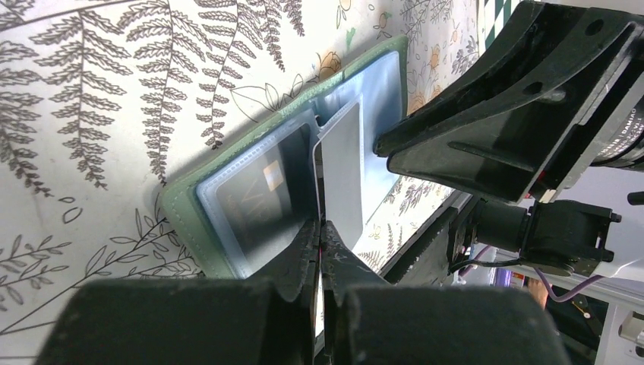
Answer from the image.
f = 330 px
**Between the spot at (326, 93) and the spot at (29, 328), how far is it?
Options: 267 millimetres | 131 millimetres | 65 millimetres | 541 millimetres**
131 millimetres

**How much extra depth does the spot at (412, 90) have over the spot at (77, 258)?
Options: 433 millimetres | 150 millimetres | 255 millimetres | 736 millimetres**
150 millimetres

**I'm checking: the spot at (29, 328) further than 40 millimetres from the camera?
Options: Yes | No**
Yes

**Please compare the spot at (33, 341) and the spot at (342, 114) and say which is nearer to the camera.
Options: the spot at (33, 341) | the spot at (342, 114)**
the spot at (33, 341)

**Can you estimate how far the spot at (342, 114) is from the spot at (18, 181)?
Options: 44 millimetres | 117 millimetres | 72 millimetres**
117 millimetres

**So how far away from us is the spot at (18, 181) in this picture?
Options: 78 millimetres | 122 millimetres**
78 millimetres

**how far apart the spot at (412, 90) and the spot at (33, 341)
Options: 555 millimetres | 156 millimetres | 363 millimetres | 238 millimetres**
238 millimetres

